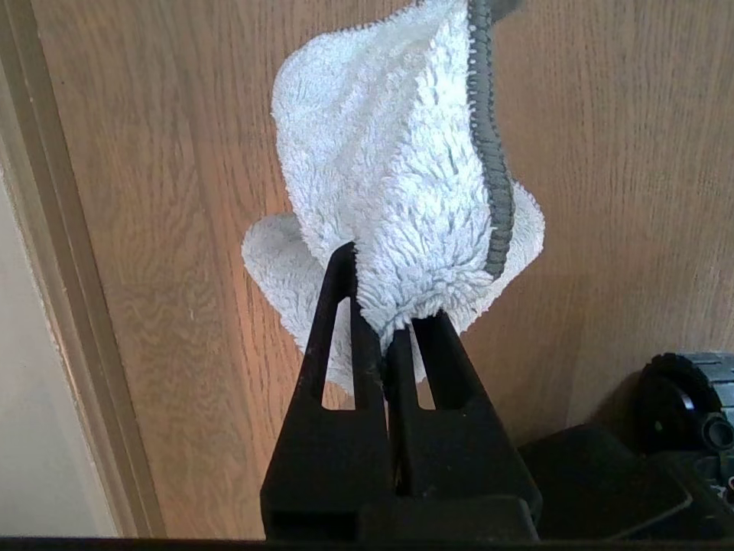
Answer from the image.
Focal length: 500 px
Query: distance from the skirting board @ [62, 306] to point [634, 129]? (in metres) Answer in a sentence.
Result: It comes to 0.540m.
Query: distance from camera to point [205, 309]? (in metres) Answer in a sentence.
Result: That's 0.499m.
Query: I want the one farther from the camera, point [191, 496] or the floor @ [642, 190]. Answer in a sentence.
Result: Point [191, 496] is further away.
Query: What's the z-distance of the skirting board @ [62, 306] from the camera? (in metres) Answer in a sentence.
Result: The skirting board @ [62, 306] sits about 0.437m away.
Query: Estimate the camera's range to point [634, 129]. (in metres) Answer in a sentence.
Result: It's about 0.455m away.
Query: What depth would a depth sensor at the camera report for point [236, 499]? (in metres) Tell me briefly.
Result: Roughly 0.608m.
